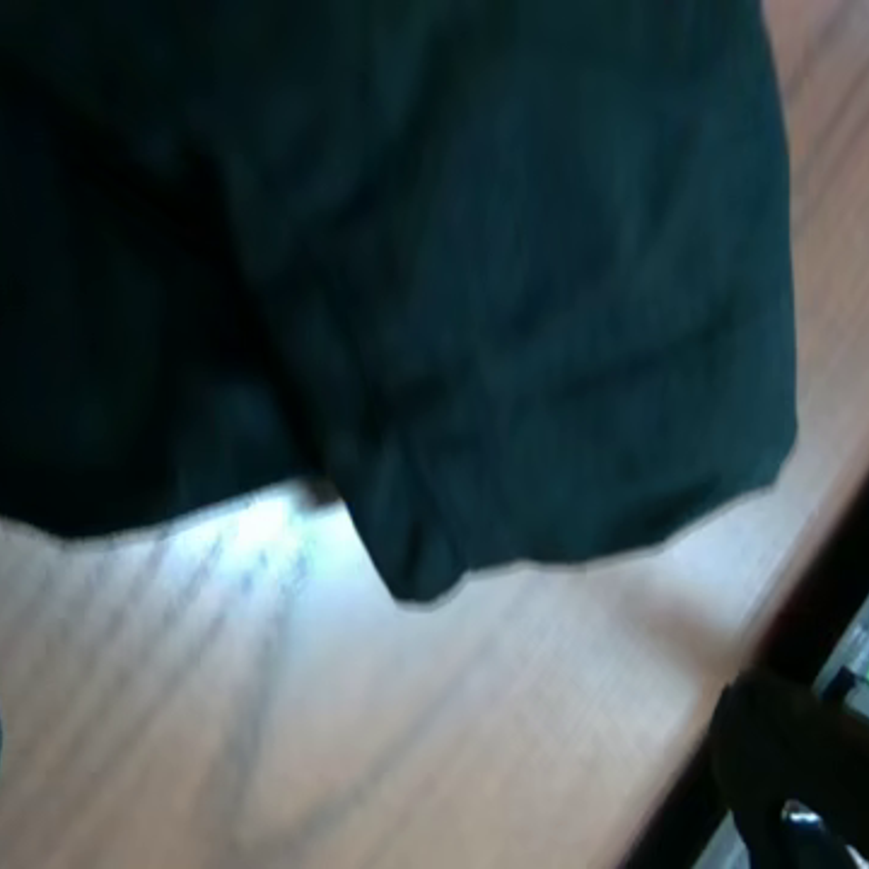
The image puts the black cloth at column 358, row 242 at a depth of 105 mm.
For the arm to point straight at the black cloth at column 358, row 242, its up/down shift in the gripper's own frame is 49 mm up.
